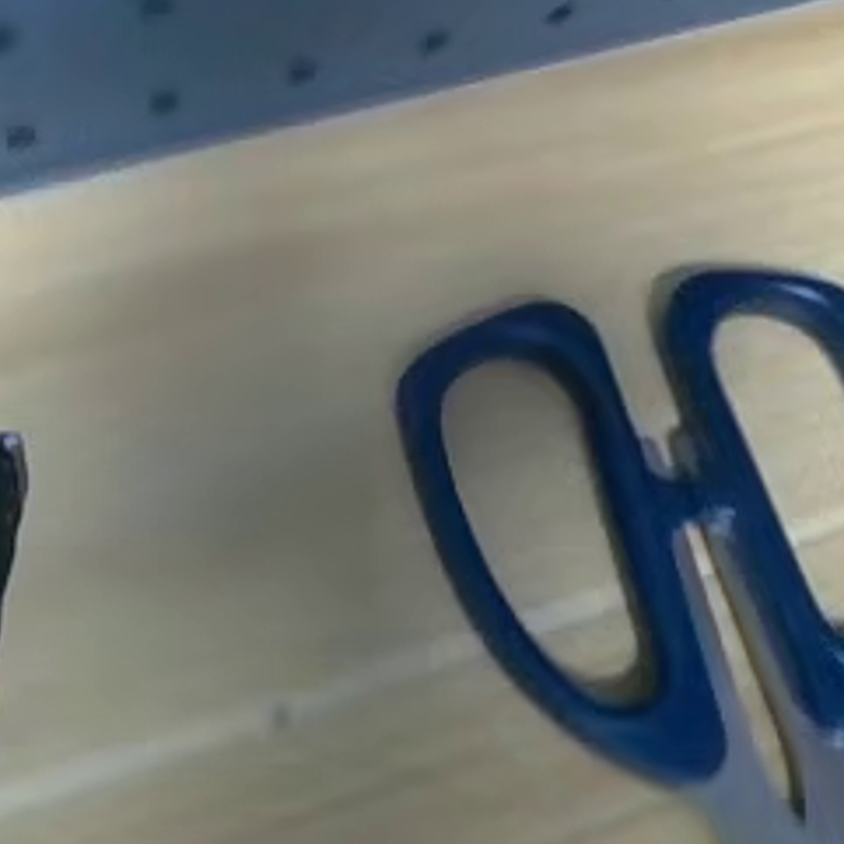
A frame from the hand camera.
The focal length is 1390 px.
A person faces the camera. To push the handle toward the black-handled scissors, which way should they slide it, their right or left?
left
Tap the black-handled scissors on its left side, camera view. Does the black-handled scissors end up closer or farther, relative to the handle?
farther
